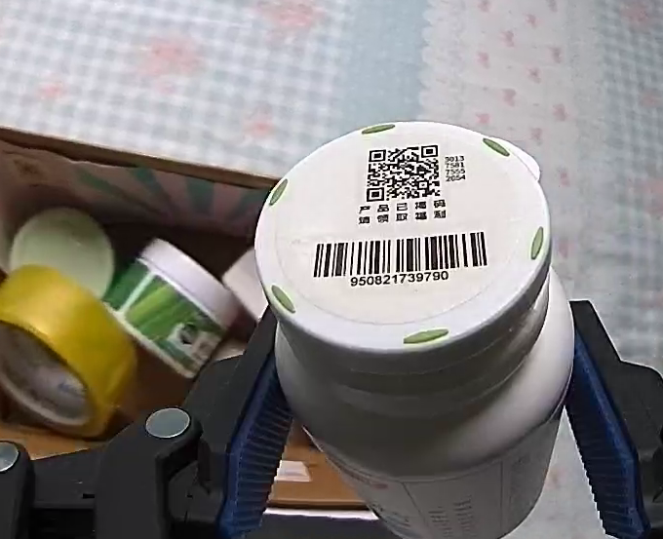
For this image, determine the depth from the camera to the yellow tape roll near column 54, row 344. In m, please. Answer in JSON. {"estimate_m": 0.284}
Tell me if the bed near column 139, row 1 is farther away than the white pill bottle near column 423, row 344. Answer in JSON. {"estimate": true}
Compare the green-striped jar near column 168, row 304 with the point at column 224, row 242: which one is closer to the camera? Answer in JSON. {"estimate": "green-striped jar near column 168, row 304"}
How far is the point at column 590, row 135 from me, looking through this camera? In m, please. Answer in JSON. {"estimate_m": 0.501}
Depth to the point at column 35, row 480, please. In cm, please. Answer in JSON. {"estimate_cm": 8.1}
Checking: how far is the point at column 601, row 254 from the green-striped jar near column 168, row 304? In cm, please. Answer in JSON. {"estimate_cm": 35.0}
